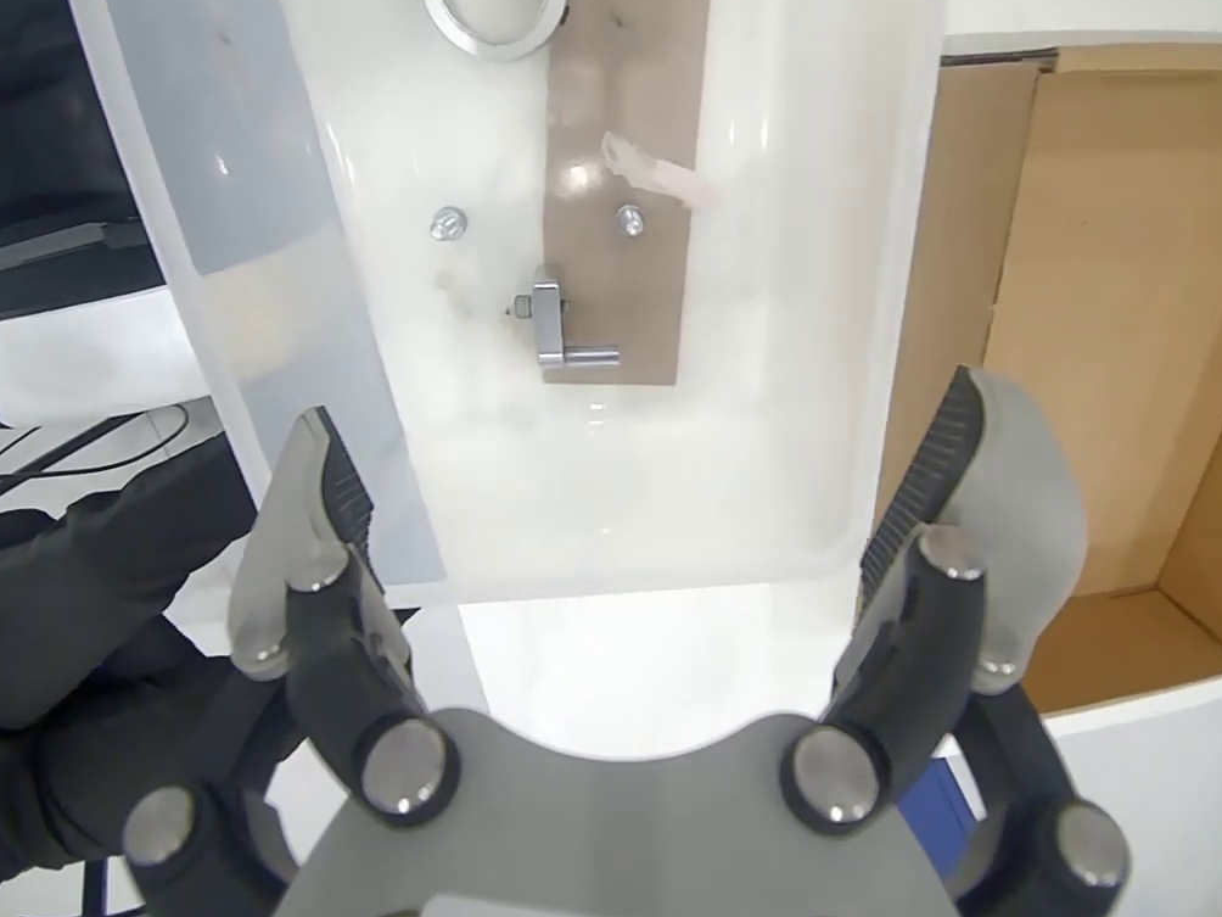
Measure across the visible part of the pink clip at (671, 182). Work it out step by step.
Physical size ≈ 4.8 cm
Edges: (601, 151), (710, 200)
Size in the image = √((710 − 601)² + (200 − 151)²) = 120 px
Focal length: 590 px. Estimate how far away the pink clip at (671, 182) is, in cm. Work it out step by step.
Depth = focal length × physical size / size in the image = 590 × 4.8 / 120 = 23.6 cm
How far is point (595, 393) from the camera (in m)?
0.275
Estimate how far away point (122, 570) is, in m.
0.609
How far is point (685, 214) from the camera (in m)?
0.240
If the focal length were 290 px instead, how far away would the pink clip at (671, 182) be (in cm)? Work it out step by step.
Depth = focal length × physical size / size in the image = 290 × 4.8 / 120 = 11.6 cm
